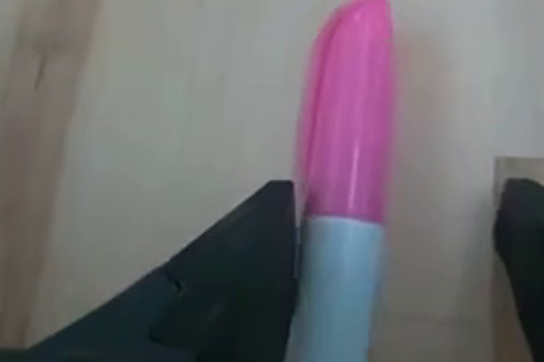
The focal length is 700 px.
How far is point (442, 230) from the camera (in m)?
0.087
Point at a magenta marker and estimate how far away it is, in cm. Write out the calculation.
Pixel: (350, 82)
Opposite edges: (299, 227), (383, 234)
Size in pixels = sqrt((383 - 299)^2 + (234 - 227)^2) = 84 px
Physical size: about 1.0 cm
Distance = focal length * physical size / size in pixels = 700 * 1.0 / 84 = 8.3 cm
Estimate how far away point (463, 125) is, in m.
0.092
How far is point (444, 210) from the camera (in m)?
0.088
